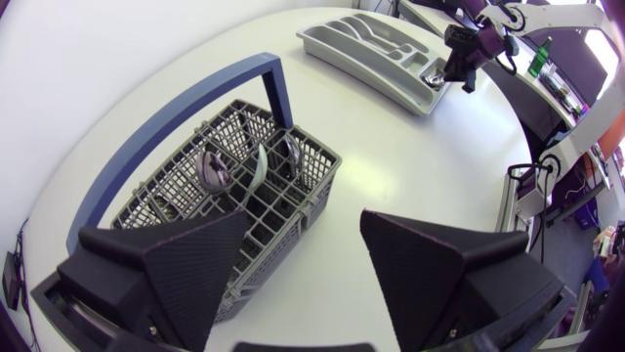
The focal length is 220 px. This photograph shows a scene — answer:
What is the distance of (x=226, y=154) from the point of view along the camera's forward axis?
0.683 feet

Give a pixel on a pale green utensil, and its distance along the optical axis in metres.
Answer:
[261, 166], 0.175 metres

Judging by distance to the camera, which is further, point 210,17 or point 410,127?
point 210,17

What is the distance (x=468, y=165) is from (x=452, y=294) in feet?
1.36

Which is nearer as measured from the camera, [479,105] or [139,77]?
[479,105]

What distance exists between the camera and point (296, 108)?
0.41 m

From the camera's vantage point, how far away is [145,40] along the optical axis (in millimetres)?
428

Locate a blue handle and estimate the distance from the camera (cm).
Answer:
(176, 123), 10.9 cm

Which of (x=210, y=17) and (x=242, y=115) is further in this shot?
(x=210, y=17)

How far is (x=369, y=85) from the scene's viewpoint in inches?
17.56

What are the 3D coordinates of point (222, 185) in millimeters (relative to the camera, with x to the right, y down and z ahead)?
(-68, 21, 177)

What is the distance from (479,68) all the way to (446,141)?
1.600 ft

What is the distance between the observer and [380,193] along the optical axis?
1.037ft

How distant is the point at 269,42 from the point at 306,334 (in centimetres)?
65.5

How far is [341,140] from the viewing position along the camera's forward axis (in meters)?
0.37

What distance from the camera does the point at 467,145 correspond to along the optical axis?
1.206ft

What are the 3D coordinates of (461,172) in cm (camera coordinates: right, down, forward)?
(29.2, 2.4, 33.3)

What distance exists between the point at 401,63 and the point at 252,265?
0.49 m

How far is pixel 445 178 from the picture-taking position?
328mm
